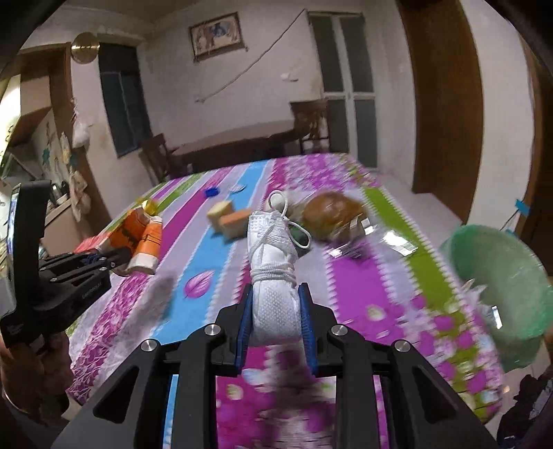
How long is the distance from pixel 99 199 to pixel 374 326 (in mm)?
1813

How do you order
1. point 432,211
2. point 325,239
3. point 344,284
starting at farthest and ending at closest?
point 432,211
point 325,239
point 344,284

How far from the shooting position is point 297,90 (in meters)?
1.904

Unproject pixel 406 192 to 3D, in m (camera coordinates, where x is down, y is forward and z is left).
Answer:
(-0.463, 1.904, -1.374)

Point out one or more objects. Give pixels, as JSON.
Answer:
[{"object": "green plastic basin", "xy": [498, 287]}]

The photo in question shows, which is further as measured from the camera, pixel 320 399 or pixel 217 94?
pixel 217 94

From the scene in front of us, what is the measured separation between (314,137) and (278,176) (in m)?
1.906

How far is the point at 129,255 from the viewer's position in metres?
0.195

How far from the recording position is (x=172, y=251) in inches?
12.79

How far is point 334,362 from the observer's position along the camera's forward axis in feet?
0.196

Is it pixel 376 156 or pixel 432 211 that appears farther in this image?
pixel 376 156

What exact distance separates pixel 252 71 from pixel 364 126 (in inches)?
56.24

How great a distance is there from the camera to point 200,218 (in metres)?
0.409

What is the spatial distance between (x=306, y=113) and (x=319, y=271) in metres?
2.217

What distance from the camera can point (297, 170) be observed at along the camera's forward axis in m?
0.566

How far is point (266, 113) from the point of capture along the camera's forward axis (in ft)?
6.766

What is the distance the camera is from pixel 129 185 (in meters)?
1.580

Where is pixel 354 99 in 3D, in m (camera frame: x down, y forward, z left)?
(-1.575, 1.960, -0.898)
